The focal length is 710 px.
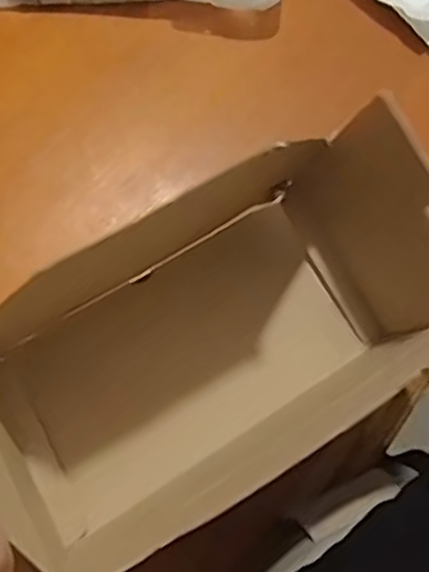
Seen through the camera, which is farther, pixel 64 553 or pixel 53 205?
pixel 53 205

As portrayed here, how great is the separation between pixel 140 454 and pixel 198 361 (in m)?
0.080

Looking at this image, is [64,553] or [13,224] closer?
[64,553]

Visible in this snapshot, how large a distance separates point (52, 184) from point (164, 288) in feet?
0.441

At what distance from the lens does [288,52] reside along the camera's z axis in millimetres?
656

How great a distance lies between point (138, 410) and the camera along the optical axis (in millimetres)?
549

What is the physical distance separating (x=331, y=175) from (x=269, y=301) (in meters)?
0.128

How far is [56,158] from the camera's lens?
1.975 ft

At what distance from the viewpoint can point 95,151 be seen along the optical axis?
1.985 feet

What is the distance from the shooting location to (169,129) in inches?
24.28

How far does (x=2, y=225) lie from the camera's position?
0.578 meters

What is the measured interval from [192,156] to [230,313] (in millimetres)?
144

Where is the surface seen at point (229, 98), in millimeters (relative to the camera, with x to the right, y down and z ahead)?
(14, -174, 638)

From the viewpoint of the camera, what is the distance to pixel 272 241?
57.7 centimetres

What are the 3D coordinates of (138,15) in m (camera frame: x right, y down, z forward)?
(-0.073, -0.259, 0.647)

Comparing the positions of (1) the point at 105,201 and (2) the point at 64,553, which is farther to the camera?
(1) the point at 105,201

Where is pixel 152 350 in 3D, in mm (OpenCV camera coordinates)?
(-49, 48, 561)

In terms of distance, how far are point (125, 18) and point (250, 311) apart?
305 millimetres

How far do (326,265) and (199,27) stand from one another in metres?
0.262

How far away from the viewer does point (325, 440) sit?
55.7 cm

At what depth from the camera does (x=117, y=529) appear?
52.1 centimetres
